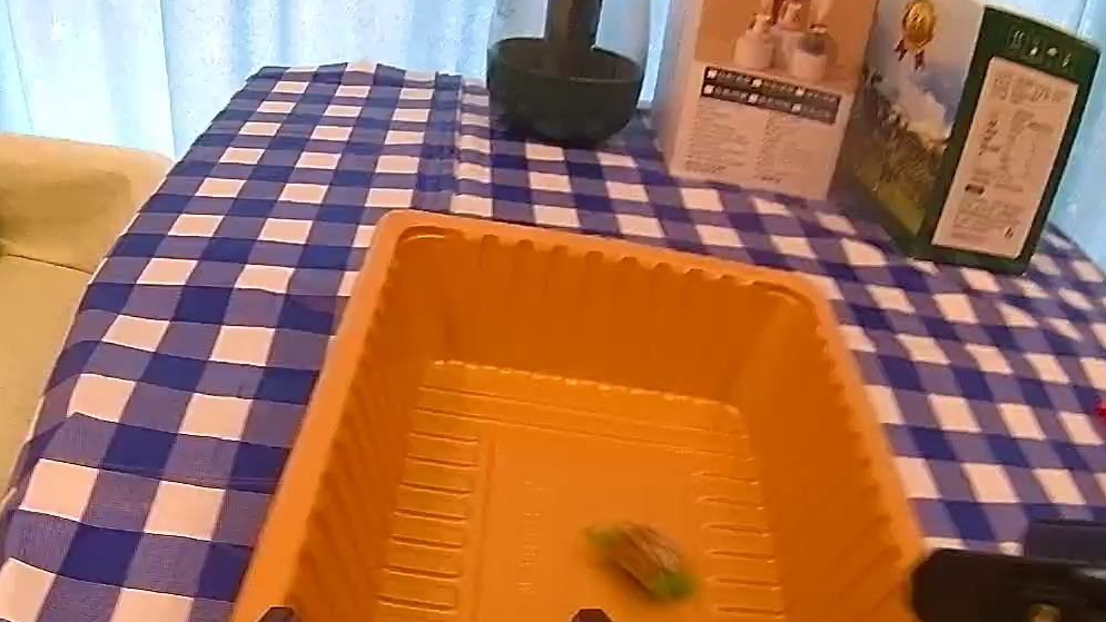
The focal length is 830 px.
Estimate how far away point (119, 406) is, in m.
0.357
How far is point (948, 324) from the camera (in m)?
0.473
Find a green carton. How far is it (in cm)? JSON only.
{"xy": [969, 121], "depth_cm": 46.4}
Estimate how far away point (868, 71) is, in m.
0.565
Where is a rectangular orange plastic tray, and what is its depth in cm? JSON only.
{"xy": [352, 400], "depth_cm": 28.5}
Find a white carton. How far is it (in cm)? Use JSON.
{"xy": [763, 66], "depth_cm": 53.7}
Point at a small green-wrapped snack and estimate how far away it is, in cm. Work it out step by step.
Location: (643, 563)
Edges: (601, 525), (694, 593)
Size in pixels = sqrt((694 - 601)^2 + (593 - 525)^2) = 115 px
Actual size: about 4.5 cm
Depth = focal length * actual size / size in pixels = 830 * 4.5 / 115 = 32.5 cm
